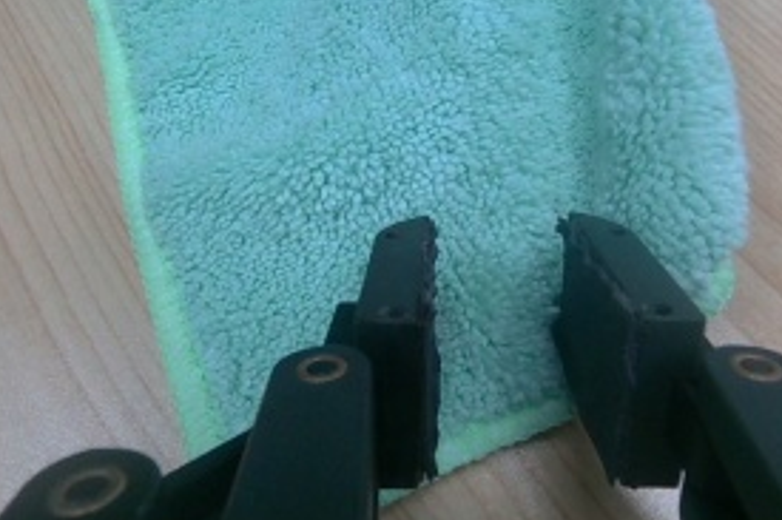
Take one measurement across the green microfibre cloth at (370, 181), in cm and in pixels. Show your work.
True span ≈ 11.3 cm
Opposite edges: (120, 181), (746, 181)
Span in the image = 746 − 120 = 626 px
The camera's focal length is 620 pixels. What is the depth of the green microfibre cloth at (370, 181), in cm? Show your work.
Depth = focal length × true span / span in the image = 620 × 11.3 / 626 = 11.2 cm
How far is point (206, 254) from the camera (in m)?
0.105
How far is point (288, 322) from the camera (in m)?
0.098
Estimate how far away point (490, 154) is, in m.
0.107
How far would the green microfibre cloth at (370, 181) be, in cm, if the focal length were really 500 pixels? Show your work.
Depth = focal length × true span / span in the image = 500 × 11.3 / 626 = 9.0 cm
